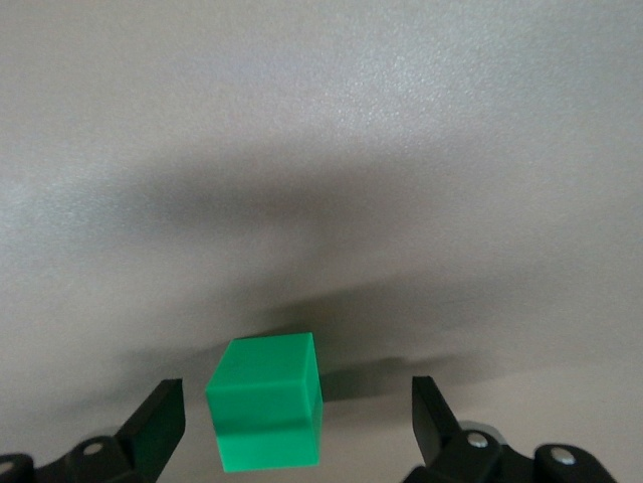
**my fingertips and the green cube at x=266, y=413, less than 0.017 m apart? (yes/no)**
No

